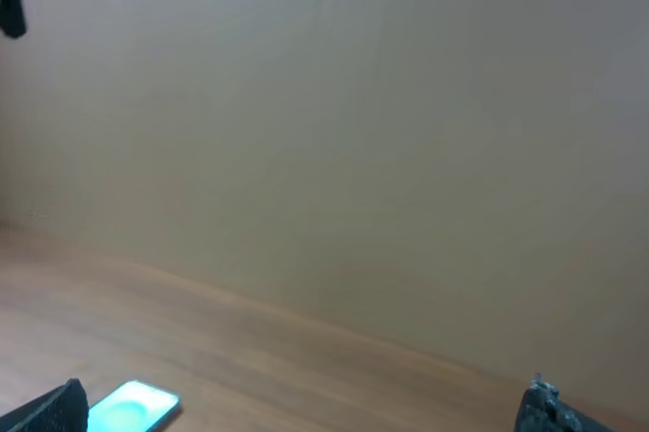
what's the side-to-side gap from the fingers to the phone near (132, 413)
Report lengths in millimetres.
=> Left: 168 millimeters.
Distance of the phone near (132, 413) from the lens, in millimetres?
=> 433 millimeters.
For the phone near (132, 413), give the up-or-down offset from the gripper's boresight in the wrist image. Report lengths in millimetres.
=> Down: 258 millimeters.
